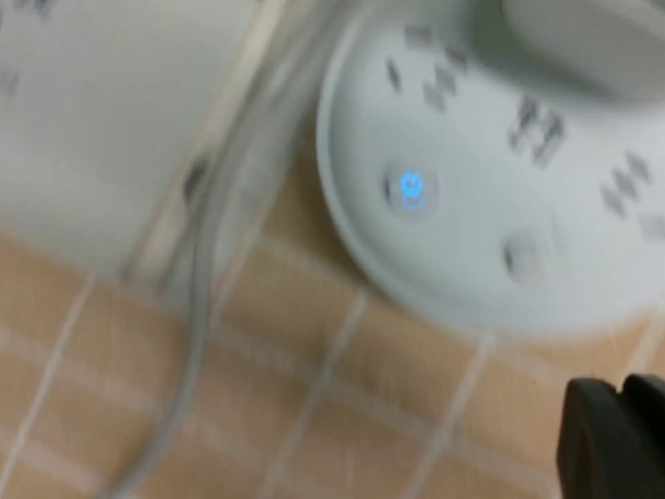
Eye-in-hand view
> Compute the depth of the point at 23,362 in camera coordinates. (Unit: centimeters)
25.0 centimeters
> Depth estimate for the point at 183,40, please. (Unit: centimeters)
19.8 centimeters
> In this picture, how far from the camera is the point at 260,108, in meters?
0.220 meters
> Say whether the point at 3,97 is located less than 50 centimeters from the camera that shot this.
yes
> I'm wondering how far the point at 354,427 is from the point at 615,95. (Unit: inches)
5.6 inches
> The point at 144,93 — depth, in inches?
7.9 inches
